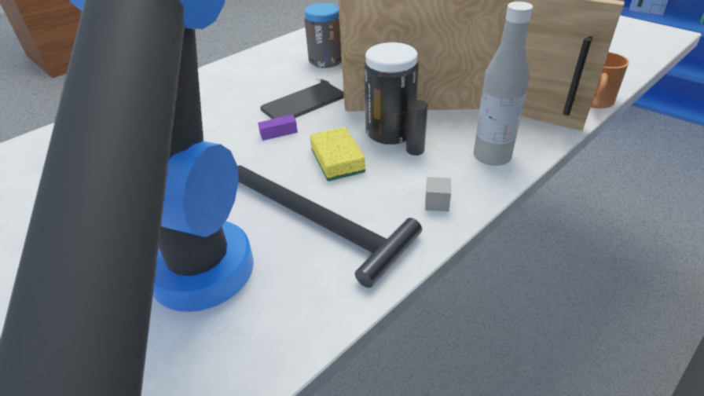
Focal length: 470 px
Operator: how far apart the block located at [277, 127] and the jar located at [389, 90]
Report lengths in millimetres.
Robot: Estimated: 207 mm.
Operator: Please report the distance between the lens and the sponge located at [337, 153]. Report lengths in millimetres.
Robot: The camera is 723 mm from the sponge located at [337, 153].
Operator: From where this photo was taken, how far away is the jar located at [389, 90] (millimetres)?
Robot: The camera is 717 mm from the jar located at [389, 90].
